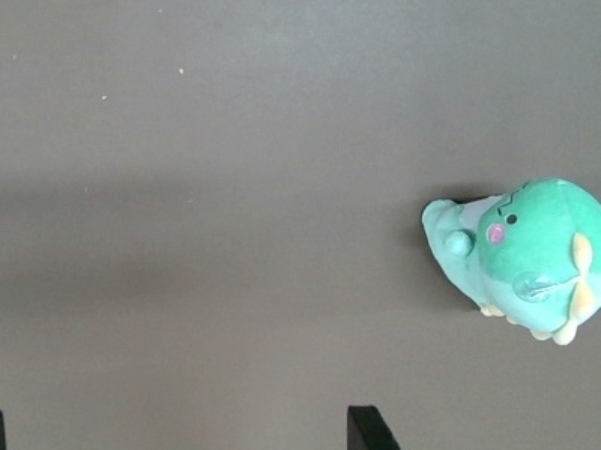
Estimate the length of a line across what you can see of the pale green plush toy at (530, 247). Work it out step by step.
Physical span ≈ 12.4 cm
Opposite edges: (482, 199), (594, 311)
Span in pixels = √((594 - 482)² + (311 - 199)²) = 158 px
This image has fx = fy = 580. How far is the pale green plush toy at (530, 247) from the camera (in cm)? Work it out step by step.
Distance = focal length · physical span / span in pixels = 580 · 12.4 / 158 = 45.5 cm
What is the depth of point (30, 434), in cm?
66.9
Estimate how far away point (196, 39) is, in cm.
57.6
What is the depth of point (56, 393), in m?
0.658
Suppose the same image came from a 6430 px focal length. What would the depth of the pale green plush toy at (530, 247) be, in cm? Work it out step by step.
Distance = focal length · physical span / span in pixels = 6430 · 12.4 / 158 = 504.6 cm
